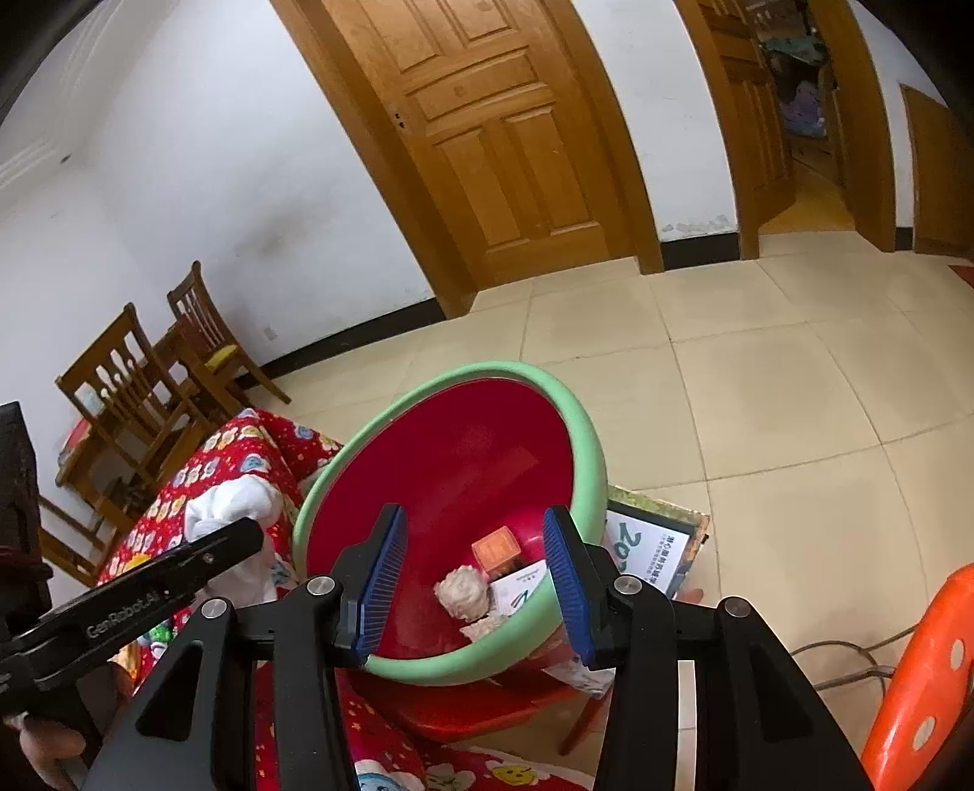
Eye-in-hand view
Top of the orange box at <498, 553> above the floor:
33.7 cm
